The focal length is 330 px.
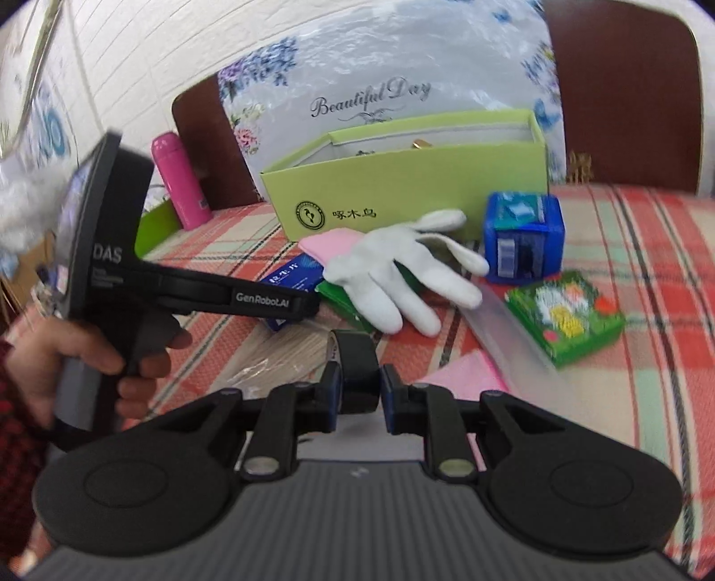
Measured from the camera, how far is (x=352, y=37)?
32.2 centimetres

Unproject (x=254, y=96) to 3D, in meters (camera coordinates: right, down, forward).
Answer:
(-0.155, -0.287, 0.419)

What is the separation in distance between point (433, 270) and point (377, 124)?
0.861 ft

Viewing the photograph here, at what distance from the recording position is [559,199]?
0.294 metres

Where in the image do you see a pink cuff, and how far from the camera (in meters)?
[329, 243], 0.280 meters

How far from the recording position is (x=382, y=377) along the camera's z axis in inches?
4.64

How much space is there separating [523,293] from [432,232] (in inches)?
3.73

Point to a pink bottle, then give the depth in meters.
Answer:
(181, 179), 0.516 meters

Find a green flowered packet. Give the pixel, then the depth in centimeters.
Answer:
(565,313), 16.8 centimeters

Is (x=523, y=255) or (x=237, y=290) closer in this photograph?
(x=237, y=290)

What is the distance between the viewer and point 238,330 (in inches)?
10.64

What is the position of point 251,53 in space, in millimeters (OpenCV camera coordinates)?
(-157, -350, 384)

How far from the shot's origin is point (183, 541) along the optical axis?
33 mm

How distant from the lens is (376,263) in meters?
0.224

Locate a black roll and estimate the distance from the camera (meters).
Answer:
(355, 362), 0.127 meters

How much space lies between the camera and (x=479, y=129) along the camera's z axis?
33.6 centimetres

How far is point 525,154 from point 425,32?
0.216 m

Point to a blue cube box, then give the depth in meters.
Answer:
[523, 237], 0.195 meters

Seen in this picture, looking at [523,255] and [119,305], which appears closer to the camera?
[119,305]

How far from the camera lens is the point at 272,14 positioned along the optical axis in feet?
1.132

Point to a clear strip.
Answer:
[514, 344]

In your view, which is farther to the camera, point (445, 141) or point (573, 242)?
point (445, 141)

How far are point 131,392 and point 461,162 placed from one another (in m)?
0.265
